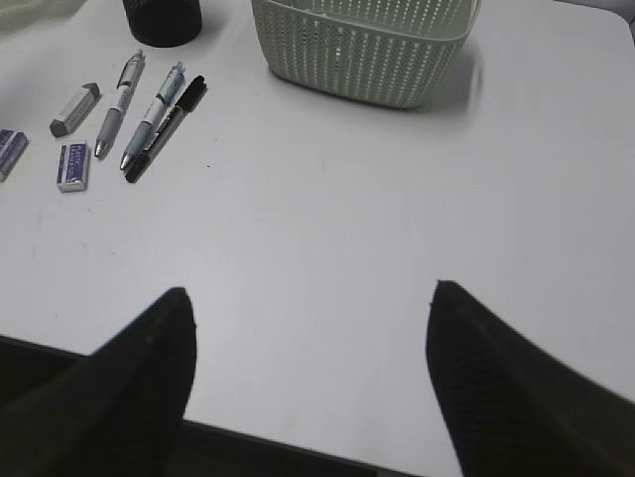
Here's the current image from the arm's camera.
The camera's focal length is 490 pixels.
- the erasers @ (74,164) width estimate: 2.2 cm
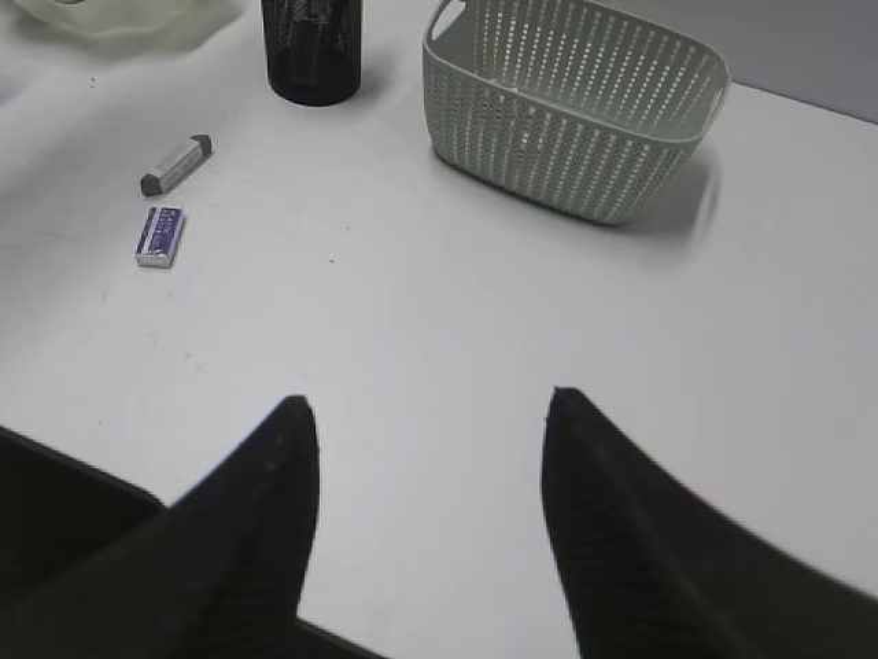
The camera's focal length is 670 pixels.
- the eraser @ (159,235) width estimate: 2.4 cm
